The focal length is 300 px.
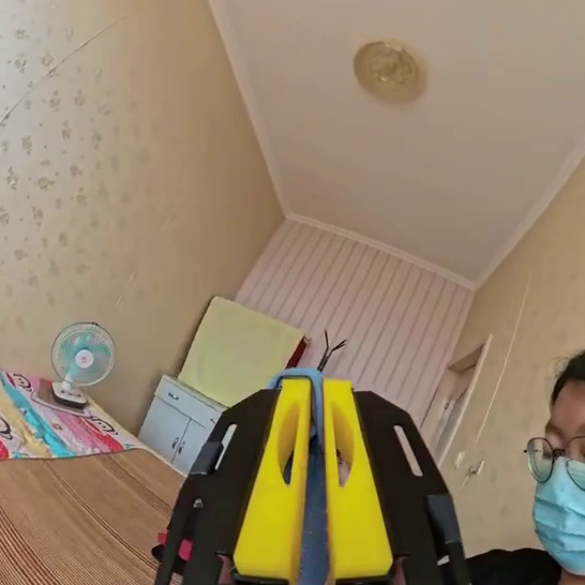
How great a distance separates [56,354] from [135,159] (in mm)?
1411

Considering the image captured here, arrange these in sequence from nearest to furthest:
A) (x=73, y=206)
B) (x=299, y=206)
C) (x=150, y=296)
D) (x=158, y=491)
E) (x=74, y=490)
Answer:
(x=74, y=490) < (x=158, y=491) < (x=73, y=206) < (x=150, y=296) < (x=299, y=206)

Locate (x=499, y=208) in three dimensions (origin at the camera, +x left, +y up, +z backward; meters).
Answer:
(-1.663, 0.814, -2.178)

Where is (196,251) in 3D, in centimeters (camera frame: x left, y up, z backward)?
(90.3, 42.0, -287.5)

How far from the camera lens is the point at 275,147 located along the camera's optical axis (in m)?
3.07

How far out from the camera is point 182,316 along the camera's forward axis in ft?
9.68

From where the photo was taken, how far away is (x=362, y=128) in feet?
7.80

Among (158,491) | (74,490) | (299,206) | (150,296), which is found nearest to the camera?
(74,490)

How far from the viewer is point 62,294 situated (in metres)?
1.76

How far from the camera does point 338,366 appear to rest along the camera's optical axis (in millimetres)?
2980

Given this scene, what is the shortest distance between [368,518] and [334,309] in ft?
10.63

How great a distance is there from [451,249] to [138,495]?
10.777ft

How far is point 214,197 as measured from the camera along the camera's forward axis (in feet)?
9.38

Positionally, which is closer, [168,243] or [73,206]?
[73,206]

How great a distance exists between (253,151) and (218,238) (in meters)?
0.98

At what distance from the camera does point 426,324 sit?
3013 mm

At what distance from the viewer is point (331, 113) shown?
2398 mm

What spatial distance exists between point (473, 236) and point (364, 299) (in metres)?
1.30

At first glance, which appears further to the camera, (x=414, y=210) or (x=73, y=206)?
(x=414, y=210)

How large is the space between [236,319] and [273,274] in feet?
2.59

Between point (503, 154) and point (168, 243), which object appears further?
point (168, 243)

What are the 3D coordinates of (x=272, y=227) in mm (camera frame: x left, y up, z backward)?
(250, 819, -3862)

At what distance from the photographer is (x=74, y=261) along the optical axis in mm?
1806
